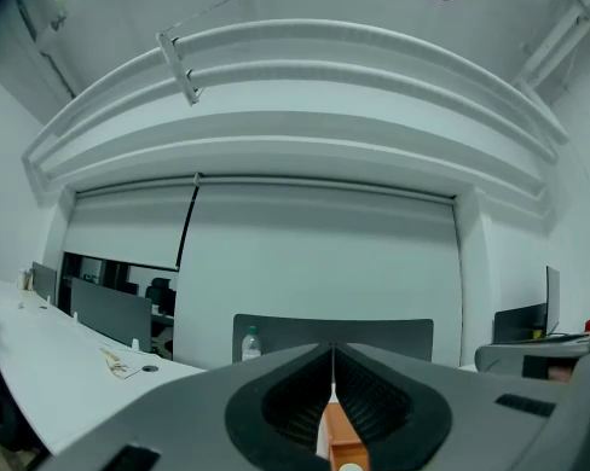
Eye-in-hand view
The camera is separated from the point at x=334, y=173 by 40.0 in.
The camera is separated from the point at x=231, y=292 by 37.1 in.
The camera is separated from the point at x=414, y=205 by 38.6 in.
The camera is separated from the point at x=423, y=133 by 31.9 in.
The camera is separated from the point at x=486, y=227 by 27.3 in.
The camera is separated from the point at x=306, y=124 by 37.6 in.
